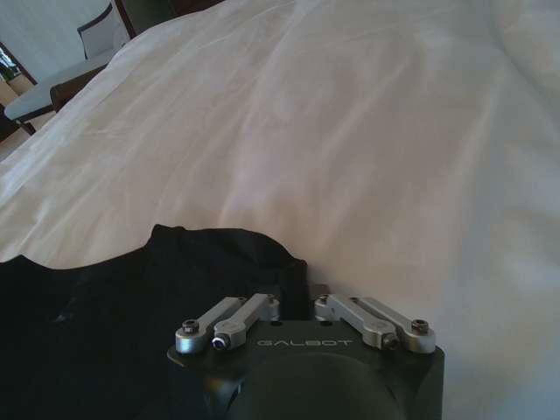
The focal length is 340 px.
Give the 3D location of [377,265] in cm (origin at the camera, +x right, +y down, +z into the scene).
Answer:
(6.1, 3.2, 20.5)

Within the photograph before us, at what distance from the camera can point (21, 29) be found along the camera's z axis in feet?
10.91

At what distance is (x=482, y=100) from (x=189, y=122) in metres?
0.33

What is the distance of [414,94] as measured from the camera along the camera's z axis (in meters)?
0.30

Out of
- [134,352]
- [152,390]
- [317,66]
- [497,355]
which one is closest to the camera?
[497,355]

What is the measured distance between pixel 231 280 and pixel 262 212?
65 millimetres

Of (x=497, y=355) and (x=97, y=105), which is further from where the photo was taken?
(x=97, y=105)

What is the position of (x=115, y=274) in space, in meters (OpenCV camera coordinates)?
(-0.136, 0.052, 0.288)

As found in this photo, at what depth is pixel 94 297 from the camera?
0.28m

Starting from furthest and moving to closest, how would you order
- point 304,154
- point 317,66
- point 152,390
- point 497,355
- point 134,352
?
point 317,66 → point 304,154 → point 134,352 → point 152,390 → point 497,355

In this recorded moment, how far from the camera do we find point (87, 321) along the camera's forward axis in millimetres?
265

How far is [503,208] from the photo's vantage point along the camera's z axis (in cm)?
19.7

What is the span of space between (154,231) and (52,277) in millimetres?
113

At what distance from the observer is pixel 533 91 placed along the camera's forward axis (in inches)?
9.79

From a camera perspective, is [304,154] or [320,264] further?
[304,154]

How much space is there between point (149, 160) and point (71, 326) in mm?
214

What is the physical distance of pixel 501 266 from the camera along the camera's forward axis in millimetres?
176

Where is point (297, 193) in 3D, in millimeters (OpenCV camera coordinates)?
(17, -15, 273)

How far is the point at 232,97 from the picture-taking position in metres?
0.45

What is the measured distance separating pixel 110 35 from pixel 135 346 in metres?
3.52

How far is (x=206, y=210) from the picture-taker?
307 millimetres

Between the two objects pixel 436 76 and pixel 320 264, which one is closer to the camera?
pixel 320 264

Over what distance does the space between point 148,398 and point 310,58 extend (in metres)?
0.40
